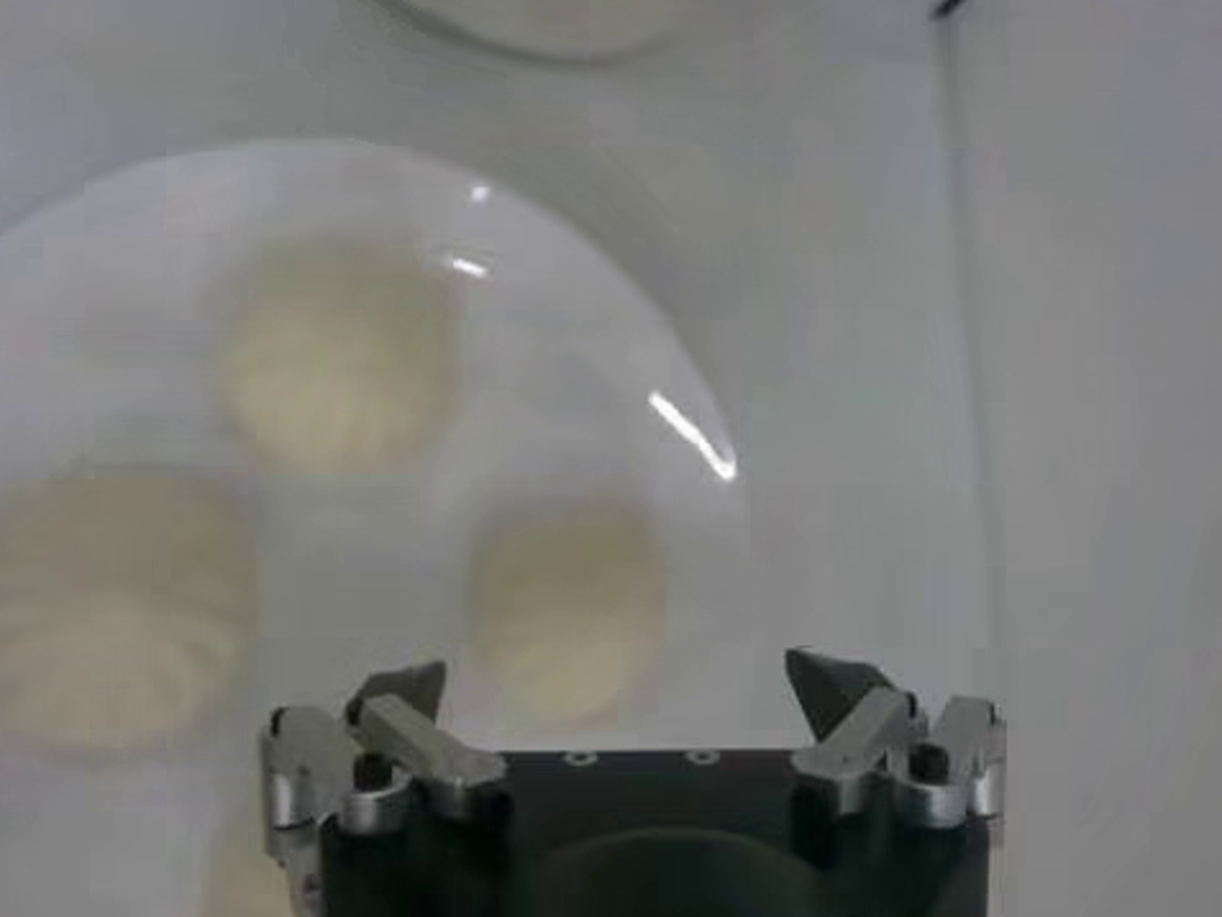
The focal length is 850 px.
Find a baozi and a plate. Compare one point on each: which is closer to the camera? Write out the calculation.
Baozi: at (570, 603), depth ≈ 33.1 cm
Plate: at (42, 326), depth ≈ 24.3 cm
Compare the depths: 24.3 < 33.1
Answer: plate
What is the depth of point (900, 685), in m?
0.424
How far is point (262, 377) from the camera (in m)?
0.283
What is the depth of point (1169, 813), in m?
0.397
